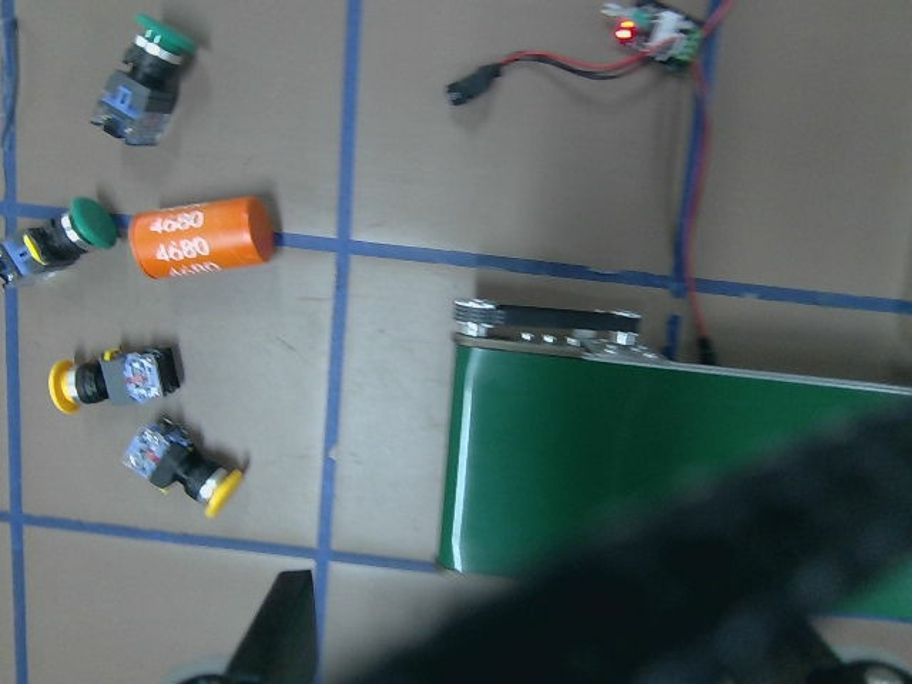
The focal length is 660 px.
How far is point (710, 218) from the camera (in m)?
0.46
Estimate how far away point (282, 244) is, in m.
0.48
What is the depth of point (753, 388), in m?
0.41
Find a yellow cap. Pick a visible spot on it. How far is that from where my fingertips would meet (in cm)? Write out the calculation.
Where the fingertips would meet: at (511, 581), depth ≈ 16.0 cm
Yellow cap: at (223, 492), depth ≈ 48.3 cm
Forward = object depth - fingertip depth = 48.3 - 16.0 = 32.3 cm
Right of the fingertips ≈ -18.6 cm
Down from the fingertips ≈ 5.1 cm
Straight-line distance = √(forward² + right² + down²) = √(32.3² + (-18.6)² + 5.1²) = 37.6 cm
